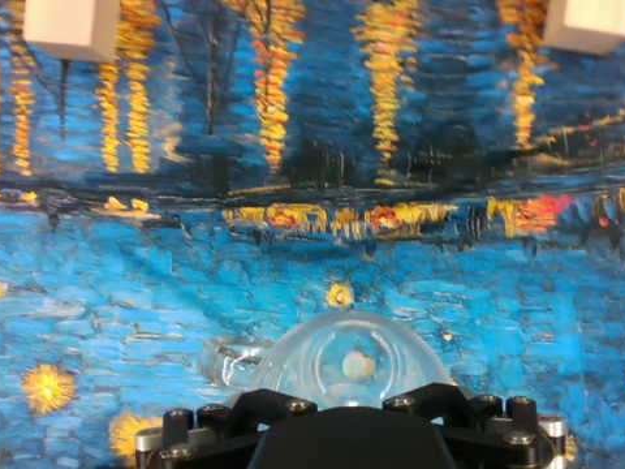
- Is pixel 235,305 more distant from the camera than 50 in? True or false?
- False
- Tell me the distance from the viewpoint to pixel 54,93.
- 23.6 in
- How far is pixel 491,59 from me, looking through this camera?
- 22.3 in
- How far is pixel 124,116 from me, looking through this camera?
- 23.4 in
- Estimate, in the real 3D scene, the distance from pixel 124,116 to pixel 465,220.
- 13.8 in
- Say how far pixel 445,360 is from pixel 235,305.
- 8.5 in
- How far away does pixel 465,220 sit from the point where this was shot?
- 22.5 in
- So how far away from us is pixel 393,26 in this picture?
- 22.6 in
